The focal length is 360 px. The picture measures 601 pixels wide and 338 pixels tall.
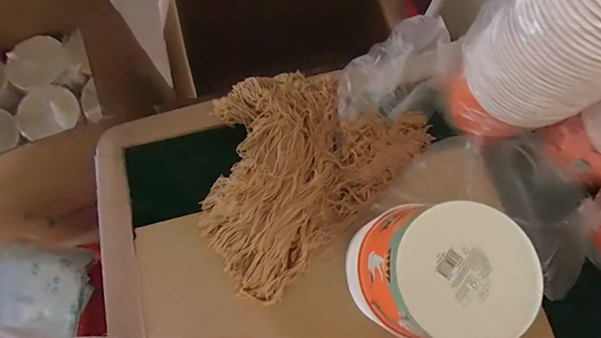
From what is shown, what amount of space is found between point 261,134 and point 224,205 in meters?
0.126

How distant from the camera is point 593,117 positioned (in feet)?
1.526

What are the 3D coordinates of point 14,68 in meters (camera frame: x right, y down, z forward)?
(-0.824, -0.290, 1.050)

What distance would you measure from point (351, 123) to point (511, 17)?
262mm

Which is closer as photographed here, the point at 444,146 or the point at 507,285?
the point at 507,285

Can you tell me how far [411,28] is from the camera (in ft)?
2.054

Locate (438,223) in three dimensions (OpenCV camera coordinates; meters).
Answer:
(0.128, 0.050, 0.340)

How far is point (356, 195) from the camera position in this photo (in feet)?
1.913

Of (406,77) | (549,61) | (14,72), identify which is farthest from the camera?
(14,72)

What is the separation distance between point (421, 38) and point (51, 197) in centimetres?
97.2

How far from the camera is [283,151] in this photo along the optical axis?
1.817ft

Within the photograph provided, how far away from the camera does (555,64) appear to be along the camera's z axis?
0.376m

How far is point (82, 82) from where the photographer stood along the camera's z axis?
3.497 ft

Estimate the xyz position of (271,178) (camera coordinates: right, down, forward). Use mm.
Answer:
(-44, 14, 548)

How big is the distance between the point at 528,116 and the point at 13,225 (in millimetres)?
1288

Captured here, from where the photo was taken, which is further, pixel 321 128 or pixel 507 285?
pixel 321 128

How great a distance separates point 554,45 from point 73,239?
1.302m

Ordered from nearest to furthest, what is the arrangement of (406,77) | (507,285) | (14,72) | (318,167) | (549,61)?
(507,285)
(549,61)
(318,167)
(406,77)
(14,72)

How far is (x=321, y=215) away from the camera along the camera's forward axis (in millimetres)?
576

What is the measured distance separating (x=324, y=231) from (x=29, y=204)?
869 millimetres

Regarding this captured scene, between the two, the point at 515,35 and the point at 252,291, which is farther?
the point at 252,291

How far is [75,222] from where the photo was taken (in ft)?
3.663

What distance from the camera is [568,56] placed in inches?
14.16
